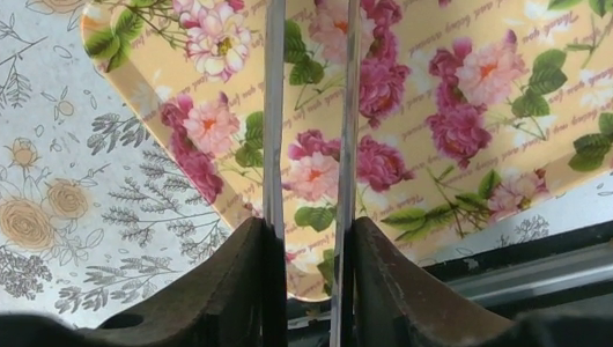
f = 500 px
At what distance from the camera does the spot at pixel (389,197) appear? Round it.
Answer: Approximately 0.29 meters
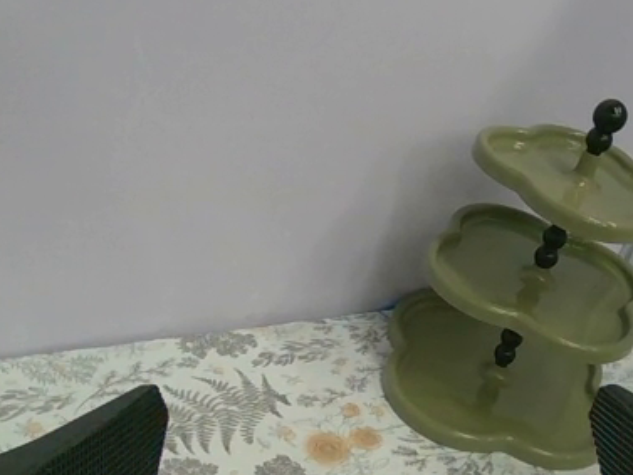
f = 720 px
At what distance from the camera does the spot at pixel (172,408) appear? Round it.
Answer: Approximately 0.66 meters
